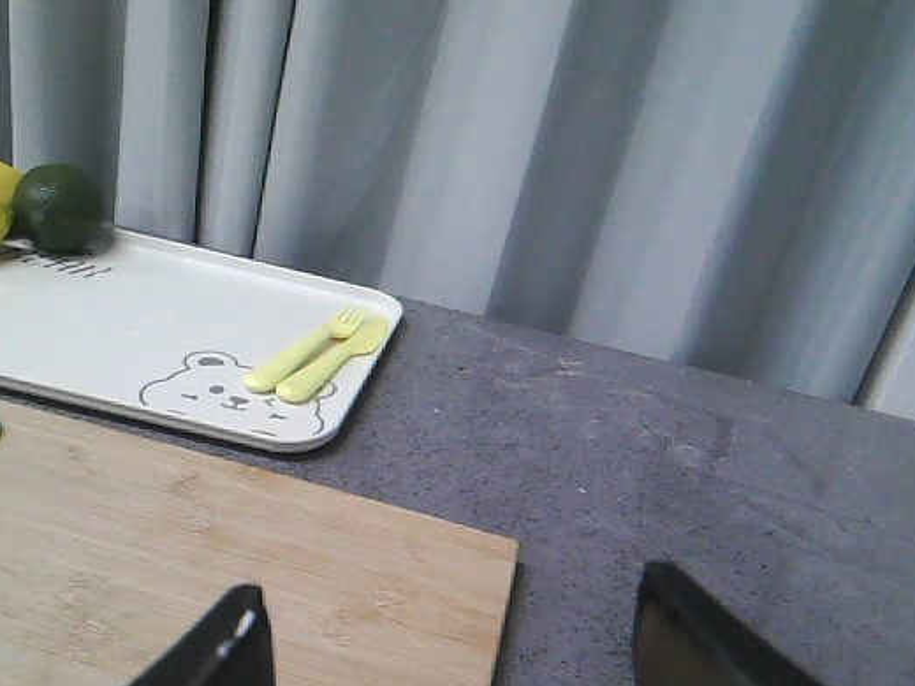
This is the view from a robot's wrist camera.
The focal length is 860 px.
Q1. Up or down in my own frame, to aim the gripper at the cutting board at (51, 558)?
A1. The gripper should go down.

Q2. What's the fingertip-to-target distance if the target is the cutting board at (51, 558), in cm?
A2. About 31.3 centimetres from the cutting board at (51, 558).

